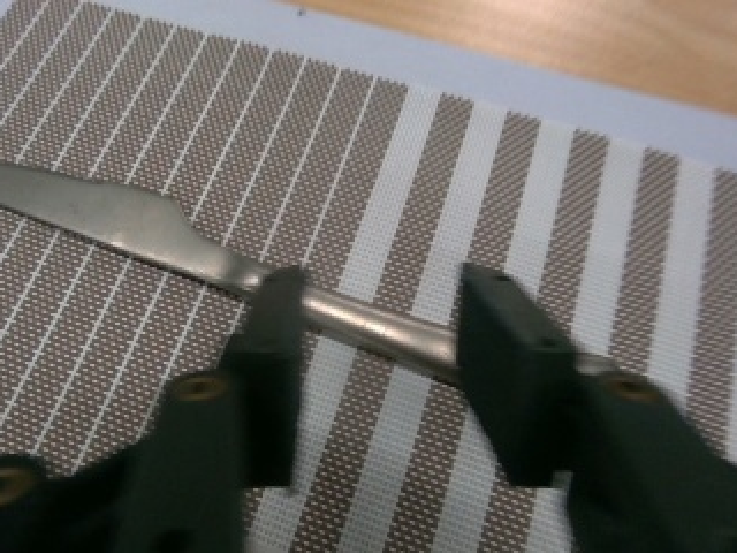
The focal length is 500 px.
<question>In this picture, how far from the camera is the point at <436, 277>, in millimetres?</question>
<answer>It's roughly 151 millimetres from the lens.</answer>
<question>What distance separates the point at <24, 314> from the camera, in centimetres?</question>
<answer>It's roughly 14.0 centimetres from the lens.</answer>
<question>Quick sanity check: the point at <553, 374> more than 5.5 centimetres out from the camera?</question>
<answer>Yes.</answer>
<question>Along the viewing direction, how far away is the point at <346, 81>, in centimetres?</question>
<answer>The point at <346, 81> sits about 17.2 centimetres away.</answer>
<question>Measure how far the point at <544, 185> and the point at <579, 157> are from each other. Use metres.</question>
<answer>About 0.016 metres apart.</answer>
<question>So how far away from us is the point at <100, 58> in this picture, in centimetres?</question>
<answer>Roughly 17.0 centimetres.</answer>
